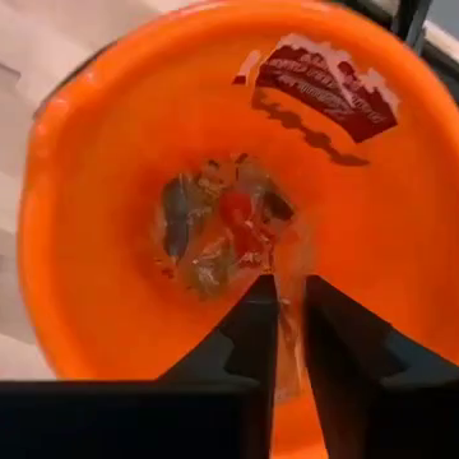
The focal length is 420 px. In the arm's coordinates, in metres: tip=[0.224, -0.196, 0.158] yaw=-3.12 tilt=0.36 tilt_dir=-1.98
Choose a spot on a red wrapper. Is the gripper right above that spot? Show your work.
Red wrapper: at (240, 211)
Where the gripper would land: (238, 246)
Gap right in the picture ≈ 0.001 m
Gap up in the picture ≈ 0.022 m
Picture right, in the arm's axes = (cos(yaw), sin(yaw)) = (cos(-3.12), sin(-3.12)) = (-1.000, -0.022)
Picture up, in the arm's axes = (-sin(yaw), cos(yaw)) = (0.022, -1.000)
Move = gap right * picture right + gap up * picture up = 0.001 * (-1.000, -0.022) + 0.022 * (0.022, -1.000) = (-0.001, -0.022) m
New position = tip + move = (0.224, -0.196) + (-0.001, -0.022) = (0.223, -0.218) m
Length of the move = sqrt((-0.001)^2 + (-0.022)^2) = 0.022 m
Lined up (within 0.02 m)? 0.022 >= 0.02, so no
